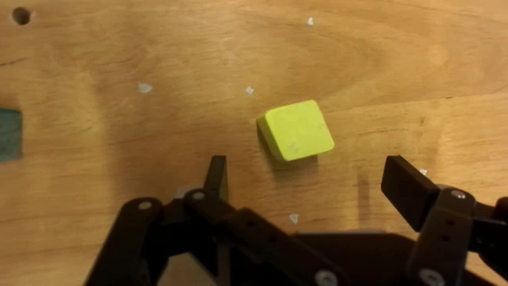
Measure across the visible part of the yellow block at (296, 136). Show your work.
Real size ≈ 3.6 cm
Opposite edges: (286, 105), (303, 158)
Apparent size = sqrt((303 - 286)^2 + (158 - 105)^2) = 56 px
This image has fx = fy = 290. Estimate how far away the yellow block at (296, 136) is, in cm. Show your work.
Distance = focal length * real size / apparent size = 290 * 3.6 / 56 = 18.6 cm
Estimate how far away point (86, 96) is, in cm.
19.5
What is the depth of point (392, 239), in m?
0.095
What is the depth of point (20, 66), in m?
0.190
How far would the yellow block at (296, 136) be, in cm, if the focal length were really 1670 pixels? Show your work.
Distance = focal length * real size / apparent size = 1670 * 3.6 / 56 = 107.4 cm
